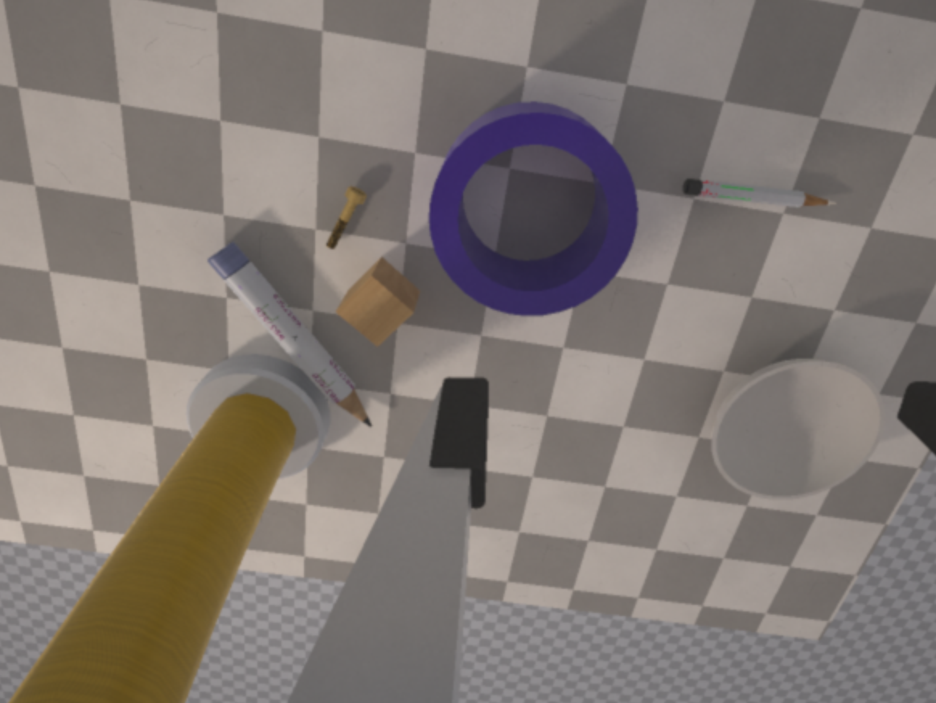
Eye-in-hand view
Operator: The bolt closer than 20 inches to the fingertips?
Robot: Yep.
Operator: How far to the side of the end effector does the marker at (287, 328) lie (inches)?
Robot: 6.7 to the left
Operator: which way to nudge the arm for the bowl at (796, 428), left or right
Robot: right
